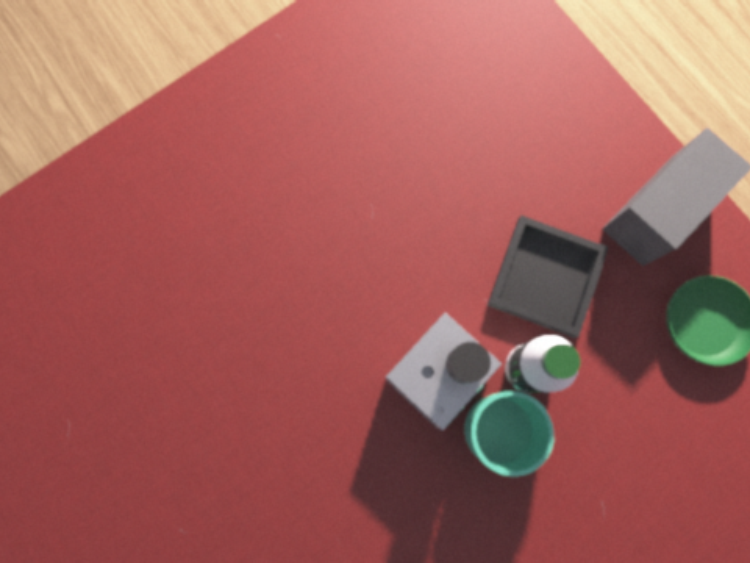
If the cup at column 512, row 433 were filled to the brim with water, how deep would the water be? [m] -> Around 0.06 m
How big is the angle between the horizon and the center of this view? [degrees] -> Around 79 deg
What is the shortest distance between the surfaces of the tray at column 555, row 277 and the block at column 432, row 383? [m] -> Around 0.05 m
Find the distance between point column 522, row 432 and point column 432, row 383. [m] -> Around 0.12 m
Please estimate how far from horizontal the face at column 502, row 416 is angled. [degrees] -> Around 0 deg
